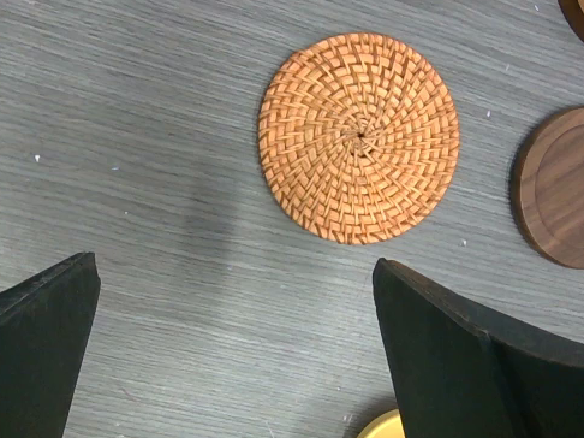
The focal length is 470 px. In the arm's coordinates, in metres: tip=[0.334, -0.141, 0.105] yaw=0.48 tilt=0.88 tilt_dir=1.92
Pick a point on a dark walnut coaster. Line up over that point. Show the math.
Dark walnut coaster: pixel (576, 187)
Spot straight below the gripper: (208, 243)
Error right in the picture ~ 0.199 m
Error up in the picture ~ 0.032 m
Picture right, in the arm's axes = (cos(yaw), sin(yaw)) = (cos(0.48), sin(0.48)) = (0.887, 0.462)
Picture up, in the arm's axes = (-sin(yaw), cos(yaw)) = (-0.462, 0.887)
Move = error right * picture right + error up * picture up = 0.199 * (0.887, 0.462) + 0.032 * (-0.462, 0.887) = (0.162, 0.120) m
Target = tip + move = (0.334, -0.141) + (0.162, 0.120) = (0.496, -0.021) m
Length of the move = sqrt(0.162**2 + 0.120**2) = 0.202 m
Already lined up (within 0.02 m)? 0.202 >= 0.02, so no
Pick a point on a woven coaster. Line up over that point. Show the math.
Woven coaster: pixel (359, 138)
Spot straight below the gripper: (208, 243)
Error right in the picture ~ 0.075 m
Error up in the picture ~ 0.053 m
Picture right, in the arm's axes = (cos(yaw), sin(yaw)) = (cos(0.48), sin(0.48)) = (0.887, 0.462)
Picture up, in the arm's axes = (-sin(yaw), cos(yaw)) = (-0.462, 0.887)
Move = error right * picture right + error up * picture up = 0.075 * (0.887, 0.462) + 0.053 * (-0.462, 0.887) = (0.042, 0.082) m
Target = tip + move = (0.334, -0.141) + (0.042, 0.082) = (0.376, -0.059) m
Length of the move = sqrt(0.042**2 + 0.082**2) = 0.092 m
Already lined up (within 0.02 m)? 0.092 >= 0.02, so no
